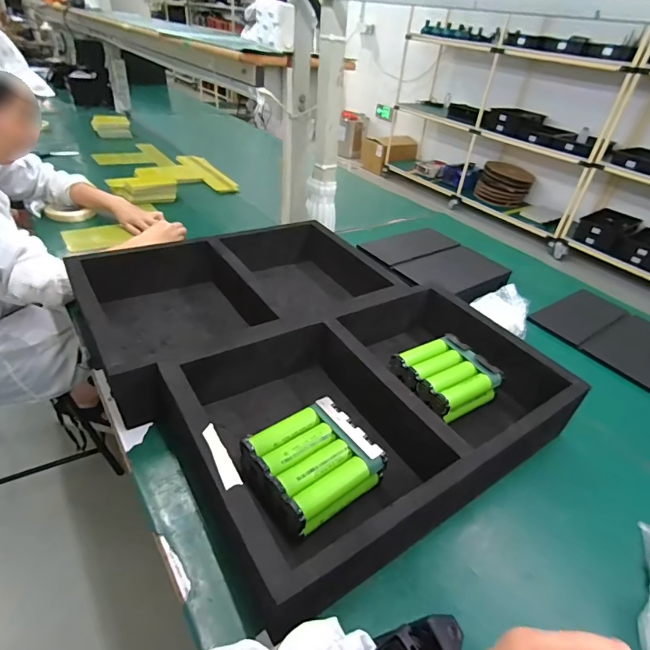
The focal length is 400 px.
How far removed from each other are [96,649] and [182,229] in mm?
1069

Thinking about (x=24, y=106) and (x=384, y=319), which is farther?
(x=24, y=106)

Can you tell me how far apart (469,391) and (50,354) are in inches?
39.15

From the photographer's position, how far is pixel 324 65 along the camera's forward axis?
2.939ft

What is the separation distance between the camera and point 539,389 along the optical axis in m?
0.639

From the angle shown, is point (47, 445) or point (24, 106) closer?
point (24, 106)

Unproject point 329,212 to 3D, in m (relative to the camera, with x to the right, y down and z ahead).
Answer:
(0.016, -0.290, 1.068)

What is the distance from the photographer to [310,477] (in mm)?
488

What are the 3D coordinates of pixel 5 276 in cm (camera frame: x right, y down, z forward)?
(-59.6, -8.7, 79.4)

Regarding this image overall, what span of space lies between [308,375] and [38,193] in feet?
3.359

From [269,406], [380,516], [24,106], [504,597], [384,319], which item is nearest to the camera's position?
[380,516]

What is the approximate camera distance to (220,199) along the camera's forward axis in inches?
59.07

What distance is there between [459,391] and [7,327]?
1.091m

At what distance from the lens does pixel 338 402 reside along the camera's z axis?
2.255 ft

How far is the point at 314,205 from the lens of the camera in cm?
105.0

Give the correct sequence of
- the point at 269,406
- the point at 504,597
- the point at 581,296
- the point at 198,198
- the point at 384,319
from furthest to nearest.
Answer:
1. the point at 198,198
2. the point at 581,296
3. the point at 384,319
4. the point at 269,406
5. the point at 504,597

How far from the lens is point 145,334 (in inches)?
31.34

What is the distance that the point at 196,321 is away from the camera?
2.784 ft

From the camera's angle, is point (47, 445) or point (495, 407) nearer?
point (495, 407)

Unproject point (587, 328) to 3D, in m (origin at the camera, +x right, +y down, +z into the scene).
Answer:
(0.630, 0.010, 0.934)

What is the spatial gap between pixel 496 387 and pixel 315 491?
37.3 cm

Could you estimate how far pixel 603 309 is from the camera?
99.0 centimetres

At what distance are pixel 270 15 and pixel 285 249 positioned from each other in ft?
1.589
